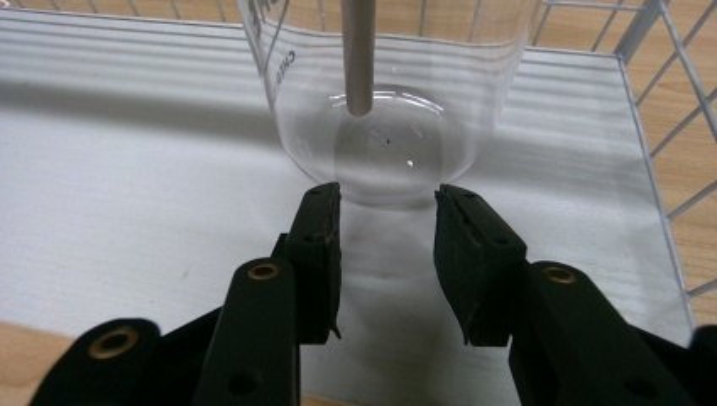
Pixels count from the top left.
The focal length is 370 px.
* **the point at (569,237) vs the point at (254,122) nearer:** The point at (569,237)
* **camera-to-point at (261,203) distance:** 124 mm
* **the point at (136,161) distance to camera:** 138 mm
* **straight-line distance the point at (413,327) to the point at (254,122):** 97 mm
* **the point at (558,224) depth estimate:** 114 mm
